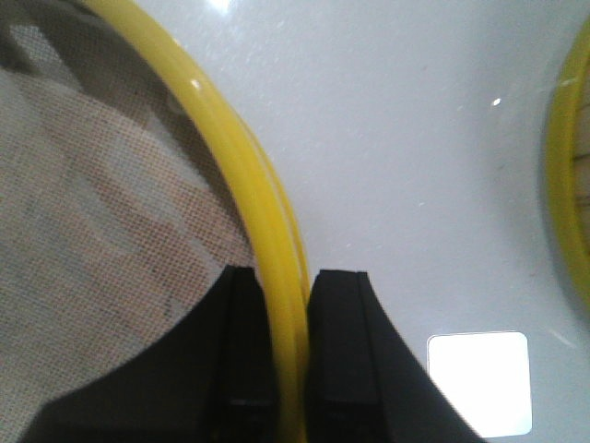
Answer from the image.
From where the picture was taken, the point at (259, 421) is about 72 mm away.
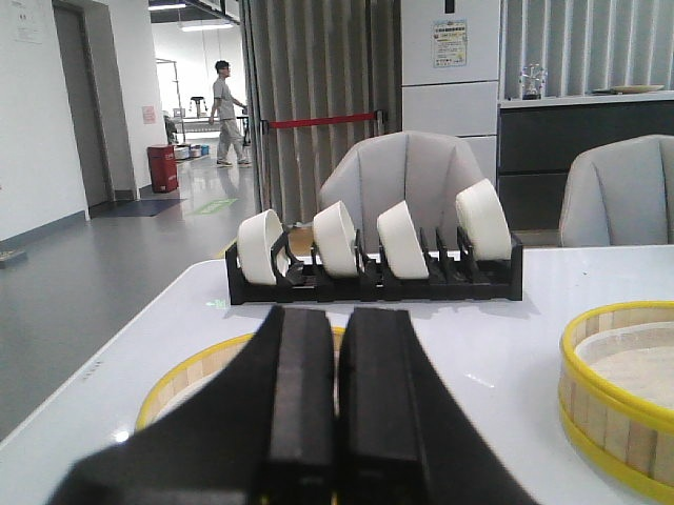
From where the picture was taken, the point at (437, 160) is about 1520 mm away.
